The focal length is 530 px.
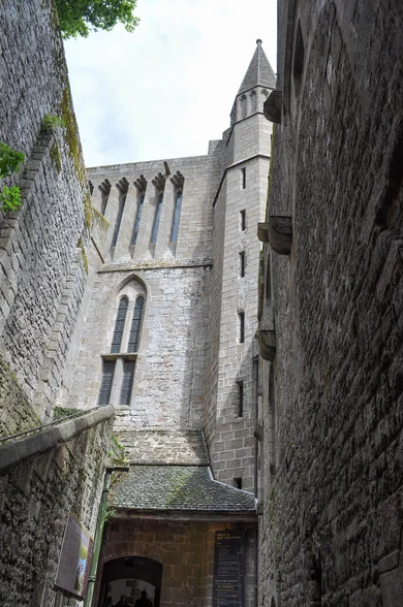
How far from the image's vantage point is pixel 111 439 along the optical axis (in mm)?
11078

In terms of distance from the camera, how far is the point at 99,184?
21411 millimetres

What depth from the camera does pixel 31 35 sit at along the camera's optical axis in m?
8.32

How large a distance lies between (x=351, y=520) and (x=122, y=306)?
14.9 meters

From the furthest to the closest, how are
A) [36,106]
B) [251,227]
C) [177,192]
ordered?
[177,192] → [251,227] → [36,106]

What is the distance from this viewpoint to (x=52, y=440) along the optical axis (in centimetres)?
644

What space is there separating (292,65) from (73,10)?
8729 mm

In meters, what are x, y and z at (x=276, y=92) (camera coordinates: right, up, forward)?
(0.97, 2.72, 6.88)

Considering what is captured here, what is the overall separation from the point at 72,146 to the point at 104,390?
742 cm

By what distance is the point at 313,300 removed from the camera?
13.3 ft

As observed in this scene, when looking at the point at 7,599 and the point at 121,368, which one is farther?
the point at 121,368

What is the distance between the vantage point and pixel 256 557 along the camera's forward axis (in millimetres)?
9676

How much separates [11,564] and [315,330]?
406cm

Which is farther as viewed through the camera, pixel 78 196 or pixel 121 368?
pixel 121 368

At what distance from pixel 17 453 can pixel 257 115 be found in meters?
15.5

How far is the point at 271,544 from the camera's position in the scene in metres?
6.92

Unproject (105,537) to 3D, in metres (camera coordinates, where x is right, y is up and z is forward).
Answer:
(-1.94, -4.75, 10.87)

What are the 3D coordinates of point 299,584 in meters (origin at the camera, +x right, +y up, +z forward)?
(0.80, -2.30, 4.38)

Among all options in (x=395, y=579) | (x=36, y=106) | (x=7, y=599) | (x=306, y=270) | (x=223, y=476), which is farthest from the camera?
(x=223, y=476)

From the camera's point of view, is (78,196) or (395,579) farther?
(78,196)

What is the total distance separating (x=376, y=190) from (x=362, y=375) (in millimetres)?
892

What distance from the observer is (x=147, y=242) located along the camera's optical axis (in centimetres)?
1928

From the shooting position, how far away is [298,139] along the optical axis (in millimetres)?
5117
